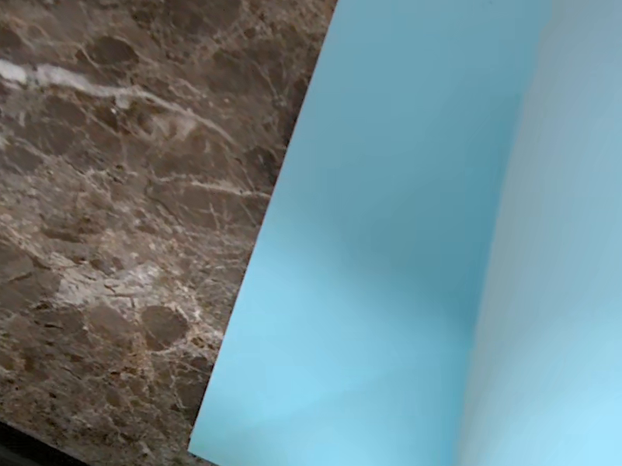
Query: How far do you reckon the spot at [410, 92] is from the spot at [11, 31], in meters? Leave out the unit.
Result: 0.13
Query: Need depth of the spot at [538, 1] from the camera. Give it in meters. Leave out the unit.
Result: 0.16
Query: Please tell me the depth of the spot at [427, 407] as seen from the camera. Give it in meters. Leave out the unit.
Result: 0.18
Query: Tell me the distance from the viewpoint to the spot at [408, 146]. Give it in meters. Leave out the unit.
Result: 0.18
